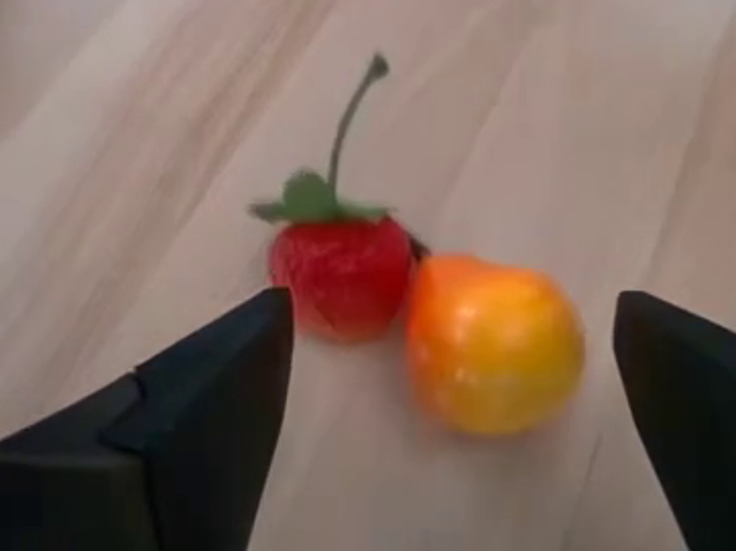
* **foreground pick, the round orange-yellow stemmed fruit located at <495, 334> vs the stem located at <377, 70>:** the round orange-yellow stemmed fruit
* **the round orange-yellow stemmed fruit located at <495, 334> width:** 31 mm
